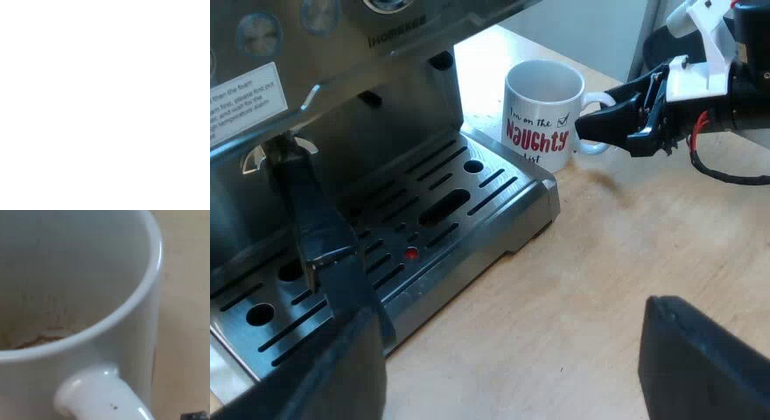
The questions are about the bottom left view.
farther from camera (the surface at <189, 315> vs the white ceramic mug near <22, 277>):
The surface at <189, 315>.
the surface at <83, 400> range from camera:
115mm.
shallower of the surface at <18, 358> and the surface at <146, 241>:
The surface at <18, 358>.
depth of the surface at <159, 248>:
136mm.
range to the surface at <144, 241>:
142mm.
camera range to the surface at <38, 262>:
181mm.
